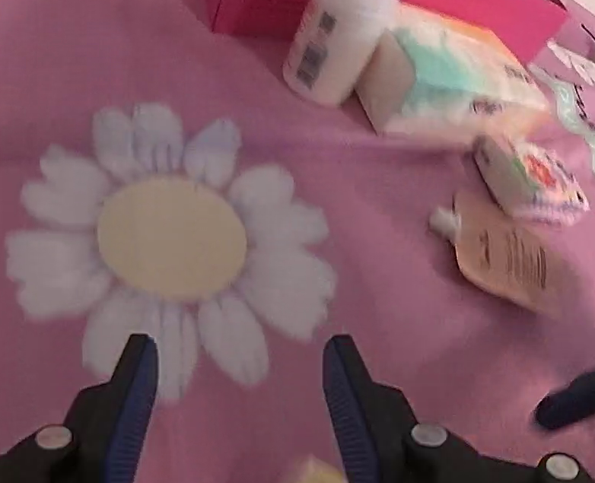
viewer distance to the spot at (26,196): 17.0 cm.
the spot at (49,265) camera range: 15.9 cm.
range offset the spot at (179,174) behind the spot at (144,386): 10.4 cm.
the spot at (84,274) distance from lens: 16.3 cm.
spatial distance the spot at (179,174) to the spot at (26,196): 6.8 cm.
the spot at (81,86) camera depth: 21.1 cm.
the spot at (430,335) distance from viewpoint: 20.3 cm.
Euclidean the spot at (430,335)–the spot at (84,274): 14.8 cm.
